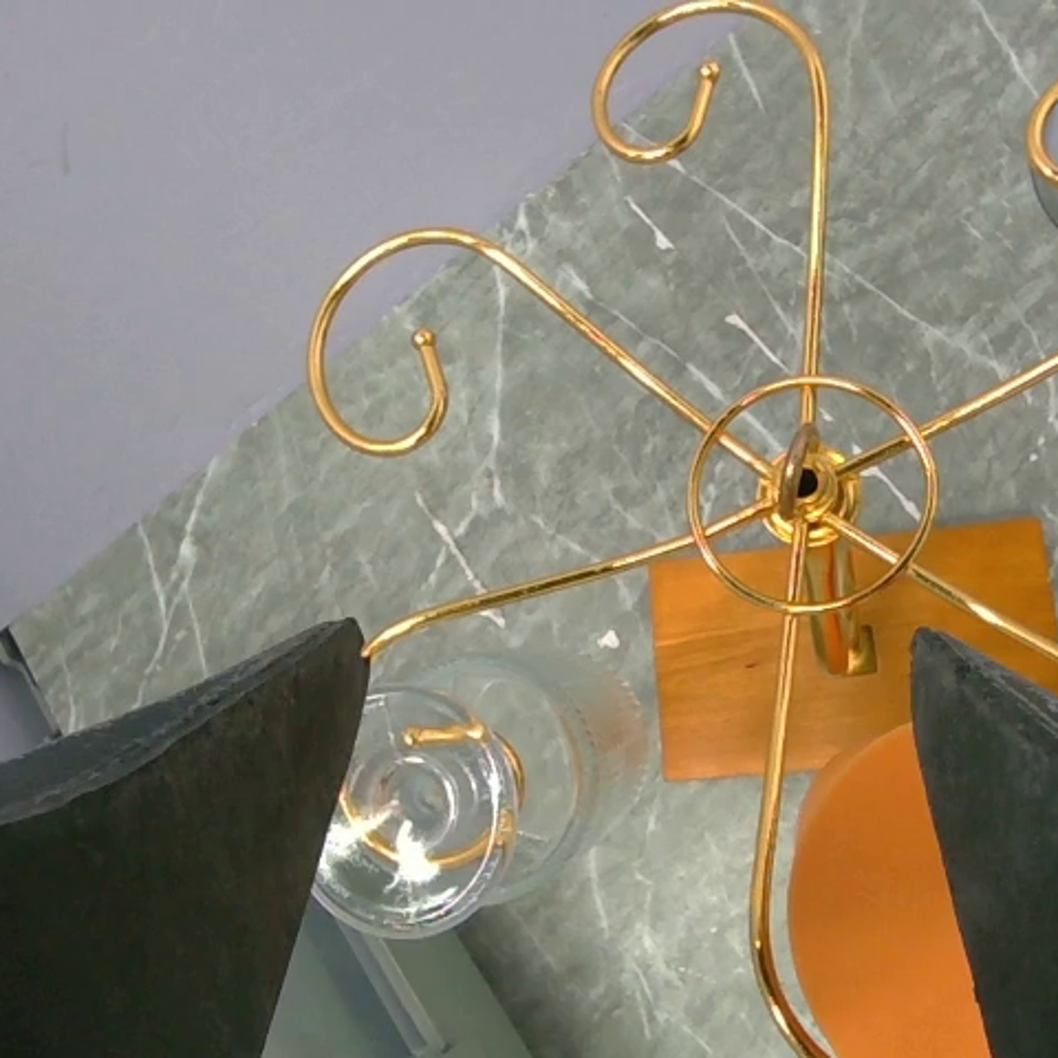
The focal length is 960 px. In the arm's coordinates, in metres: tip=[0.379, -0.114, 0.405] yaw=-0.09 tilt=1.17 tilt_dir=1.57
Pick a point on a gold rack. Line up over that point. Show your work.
Gold rack: at (812, 474)
Spot straight below the gripper: (800, 757)
Error right in the image ≈ 0.026 m
Error up in the image ≈ 0.048 m
Image right, in the arm's axes = (cos(yaw), sin(yaw)) = (cos(-0.09), sin(-0.09)) = (0.996, -0.090)
Image up, in the arm's axes = (-sin(yaw), cos(yaw)) = (0.090, 0.996)
Move = error right × image right + error up × image up = 0.026 × (0.996, -0.090) + 0.048 × (0.090, 0.996) = (0.030, 0.045) m
Goal = tip + move = (0.379, -0.114) + (0.030, 0.045) = (0.409, -0.069) m
Length of the move = √(0.030² + 0.045²) = 0.054 m
Already lined up (within 0.02 m)? 0.054 ≥ 0.02, so no
